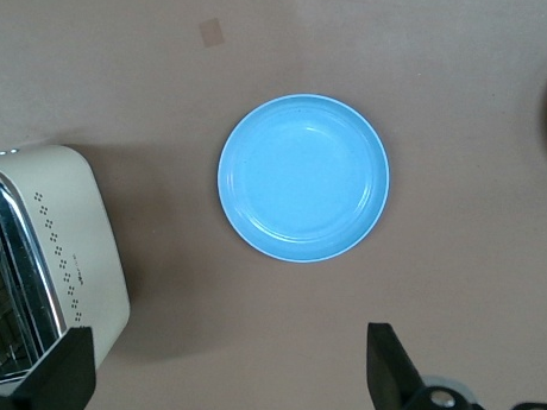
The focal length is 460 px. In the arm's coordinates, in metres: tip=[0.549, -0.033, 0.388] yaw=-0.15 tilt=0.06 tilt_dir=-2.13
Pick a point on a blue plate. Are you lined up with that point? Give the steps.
Blue plate: at (302, 174)
Going straight down, the gripper lands at: (262, 167)
Gap right in the image: about 0.048 m
Gap up in the image: about -0.009 m
Image right, in the arm's axes = (cos(yaw), sin(yaw)) = (cos(-0.15), sin(-0.15)) = (0.989, -0.149)
Image up, in the arm's axes = (-sin(yaw), cos(yaw)) = (0.149, 0.989)
Move = gap right * image right + gap up * image up = 0.048 * (0.989, -0.149) + (-0.009) * (0.149, 0.989) = (0.046, -0.016) m
New position = tip + move = (0.549, -0.033) + (0.046, -0.016) = (0.595, -0.049) m
Length of the move = sqrt(0.046^2 + (-0.016)^2) = 0.049 m
Lined up (within 0.02 m)? 0.049 >= 0.02, so no
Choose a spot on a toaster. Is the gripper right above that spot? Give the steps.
Toaster: at (14, 226)
Going straight down, the gripper lands at: (262, 167)
Gap right in the image: about -0.202 m
Gap up in the image: about -0.020 m
Image right, in the arm's axes = (cos(yaw), sin(yaw)) = (cos(-0.15), sin(-0.15)) = (0.989, -0.149)
Image up, in the arm's axes = (-sin(yaw), cos(yaw)) = (0.149, 0.989)
Move = gap right * image right + gap up * image up = -0.202 * (0.989, -0.149) + (-0.020) * (0.149, 0.989) = (-0.203, 0.010) m
New position = tip + move = (0.549, -0.033) + (-0.203, 0.010) = (0.346, -0.023) m
Length of the move = sqrt((-0.203)^2 + 0.010^2) = 0.203 m
Lined up (within 0.02 m)? 0.203 >= 0.02, so no
